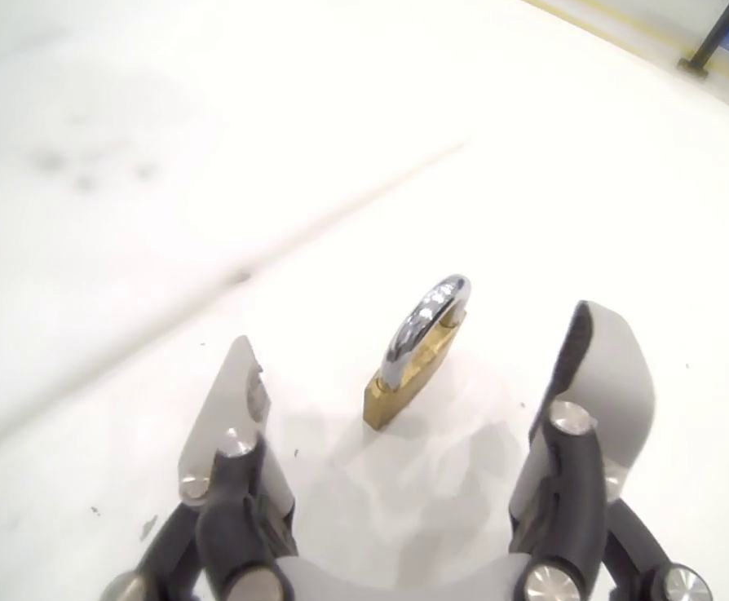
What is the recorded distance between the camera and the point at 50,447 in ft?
1.359

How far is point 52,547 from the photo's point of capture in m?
0.363

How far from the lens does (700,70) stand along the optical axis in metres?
1.461

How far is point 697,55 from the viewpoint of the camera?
4.758ft
